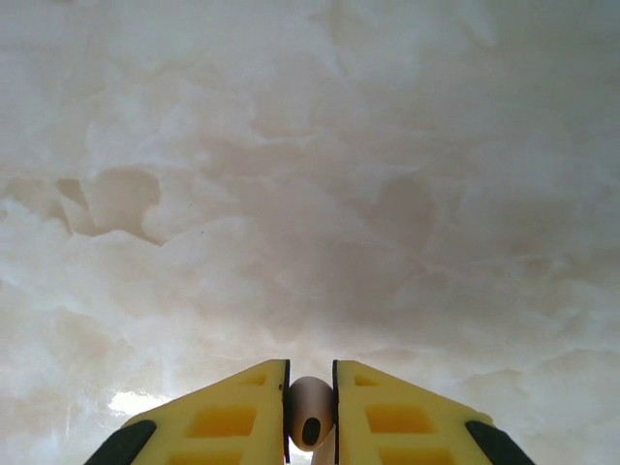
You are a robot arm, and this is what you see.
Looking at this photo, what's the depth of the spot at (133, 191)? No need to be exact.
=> Approximately 14 cm.
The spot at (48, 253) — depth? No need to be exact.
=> The camera is 14 cm from the spot at (48, 253).
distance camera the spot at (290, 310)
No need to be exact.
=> Roughly 14 cm from the viewpoint.
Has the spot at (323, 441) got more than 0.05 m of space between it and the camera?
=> yes
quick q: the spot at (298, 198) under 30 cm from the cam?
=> yes
